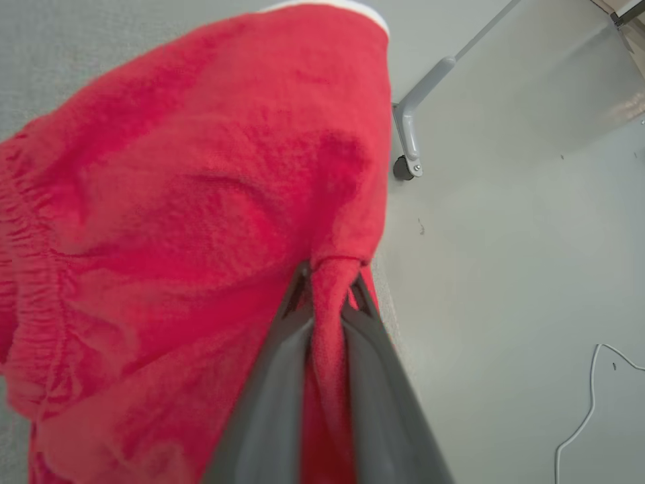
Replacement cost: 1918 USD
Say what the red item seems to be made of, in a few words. Soft, fuzzy fabric
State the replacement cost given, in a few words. 1918 USD
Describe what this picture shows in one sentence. A gripper with dark grey fingers pinches a piece of red fabric, with a smooth grey floor, a thin white cable and a grey leg on a caster wheel in view.
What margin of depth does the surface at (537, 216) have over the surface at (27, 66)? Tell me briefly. 57.4 centimetres more distance.
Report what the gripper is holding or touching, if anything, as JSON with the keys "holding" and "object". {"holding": true, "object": "red fabric item"}
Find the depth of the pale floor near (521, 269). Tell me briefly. About 68.0 centimetres.
